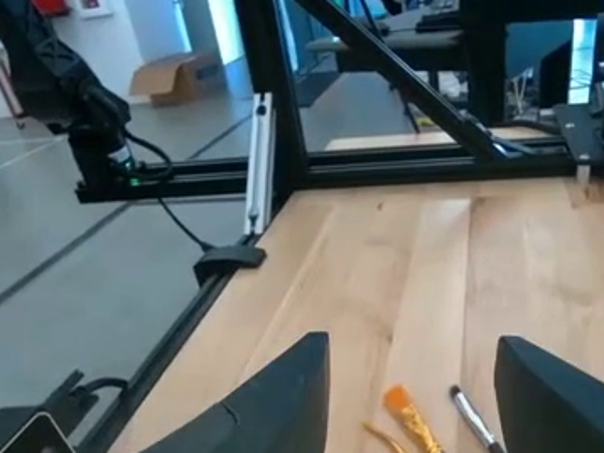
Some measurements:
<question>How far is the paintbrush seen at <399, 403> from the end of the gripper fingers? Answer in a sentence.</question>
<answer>Measured at the fingertips, my distance to the paintbrush seen at <399, 403> is 0.201 m.</answer>
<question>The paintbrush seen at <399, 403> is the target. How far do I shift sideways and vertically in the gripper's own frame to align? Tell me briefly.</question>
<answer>Move 0.005 m right and 0.106 m down.</answer>
